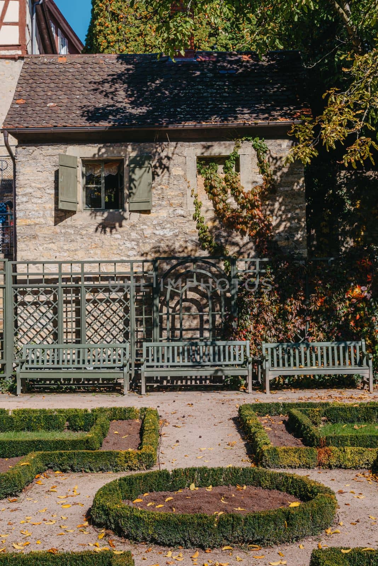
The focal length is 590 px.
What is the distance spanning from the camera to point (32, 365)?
10203mm

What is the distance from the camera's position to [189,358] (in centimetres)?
1101

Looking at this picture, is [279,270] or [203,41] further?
[203,41]

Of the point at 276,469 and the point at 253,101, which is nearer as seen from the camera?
the point at 276,469

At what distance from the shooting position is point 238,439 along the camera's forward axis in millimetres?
7078

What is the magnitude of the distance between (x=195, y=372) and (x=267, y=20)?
20.3ft

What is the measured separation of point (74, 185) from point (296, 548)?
8.52 m

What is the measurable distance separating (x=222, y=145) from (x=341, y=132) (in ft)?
9.28

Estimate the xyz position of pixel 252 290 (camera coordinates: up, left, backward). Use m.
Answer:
(-0.13, -1.15, -10.84)

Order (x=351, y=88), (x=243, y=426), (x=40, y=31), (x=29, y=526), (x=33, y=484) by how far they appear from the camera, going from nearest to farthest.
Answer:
(x=29, y=526) < (x=33, y=484) < (x=243, y=426) < (x=351, y=88) < (x=40, y=31)

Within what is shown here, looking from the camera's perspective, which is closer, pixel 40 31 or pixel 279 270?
pixel 279 270

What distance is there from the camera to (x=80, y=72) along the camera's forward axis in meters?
13.0

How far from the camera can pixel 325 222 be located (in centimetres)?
1377

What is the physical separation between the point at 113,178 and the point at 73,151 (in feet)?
3.11

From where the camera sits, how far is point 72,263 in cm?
1074

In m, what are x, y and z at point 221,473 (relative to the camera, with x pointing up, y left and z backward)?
(-1.72, -0.29, -5.34)

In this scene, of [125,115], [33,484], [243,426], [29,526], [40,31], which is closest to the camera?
[29,526]

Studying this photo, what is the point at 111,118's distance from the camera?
37.8 feet

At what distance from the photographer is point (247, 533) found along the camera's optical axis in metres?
4.22

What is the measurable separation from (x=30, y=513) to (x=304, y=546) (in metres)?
2.26

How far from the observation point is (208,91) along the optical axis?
1234cm

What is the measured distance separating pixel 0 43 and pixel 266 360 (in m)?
10.3

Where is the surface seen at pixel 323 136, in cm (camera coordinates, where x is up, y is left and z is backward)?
(232, -213, -937)
